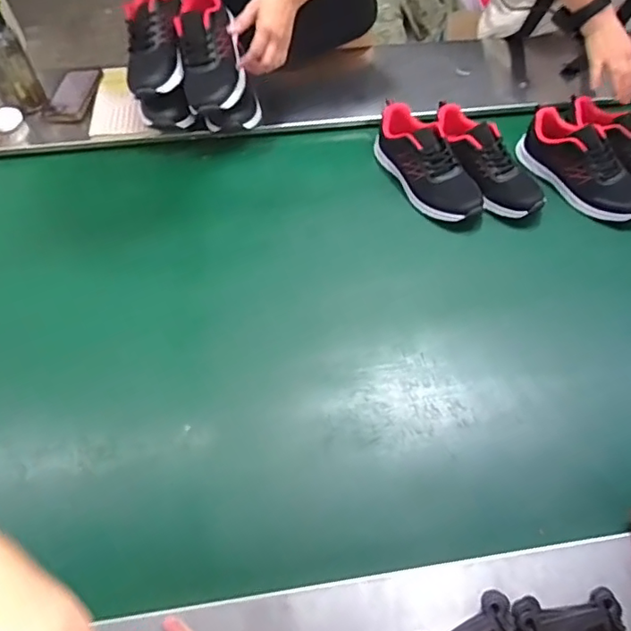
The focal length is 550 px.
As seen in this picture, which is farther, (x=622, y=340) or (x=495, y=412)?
(x=622, y=340)

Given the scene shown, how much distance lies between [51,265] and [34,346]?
12.9 centimetres

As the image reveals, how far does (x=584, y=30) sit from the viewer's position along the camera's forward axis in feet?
3.27

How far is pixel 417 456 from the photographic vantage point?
0.69 m

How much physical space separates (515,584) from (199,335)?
0.55 m

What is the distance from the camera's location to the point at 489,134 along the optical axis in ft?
2.94

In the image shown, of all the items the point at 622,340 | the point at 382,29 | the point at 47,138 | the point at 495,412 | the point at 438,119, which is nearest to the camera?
the point at 495,412

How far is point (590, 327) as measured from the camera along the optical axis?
2.879 feet

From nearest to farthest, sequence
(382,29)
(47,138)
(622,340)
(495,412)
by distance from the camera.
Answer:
(495,412)
(622,340)
(47,138)
(382,29)

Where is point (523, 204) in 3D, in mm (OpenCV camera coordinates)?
(337, -180, 866)

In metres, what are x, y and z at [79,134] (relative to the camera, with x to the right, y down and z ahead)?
(-0.432, -0.333, 1.052)

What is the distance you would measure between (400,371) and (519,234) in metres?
0.34

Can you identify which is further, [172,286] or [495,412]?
[172,286]

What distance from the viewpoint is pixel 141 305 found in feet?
2.86

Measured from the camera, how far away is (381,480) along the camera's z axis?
2.277ft

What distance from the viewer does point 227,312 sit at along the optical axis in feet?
2.81

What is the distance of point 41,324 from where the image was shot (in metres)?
0.85

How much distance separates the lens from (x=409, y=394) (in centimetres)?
72.9

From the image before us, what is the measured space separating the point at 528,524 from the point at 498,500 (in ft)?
0.14

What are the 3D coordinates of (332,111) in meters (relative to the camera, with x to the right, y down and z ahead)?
(0.038, -0.451, 1.217)

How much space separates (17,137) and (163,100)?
0.30m

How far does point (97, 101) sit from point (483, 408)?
889 millimetres

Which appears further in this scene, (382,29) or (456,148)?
(382,29)
